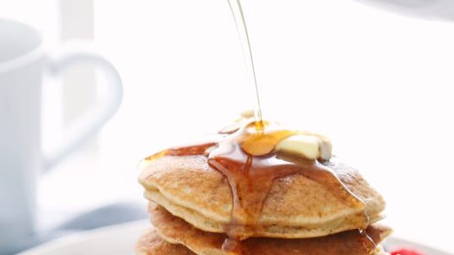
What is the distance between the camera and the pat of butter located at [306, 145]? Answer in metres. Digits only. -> 0.554
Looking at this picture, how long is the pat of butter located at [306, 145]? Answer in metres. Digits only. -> 0.018
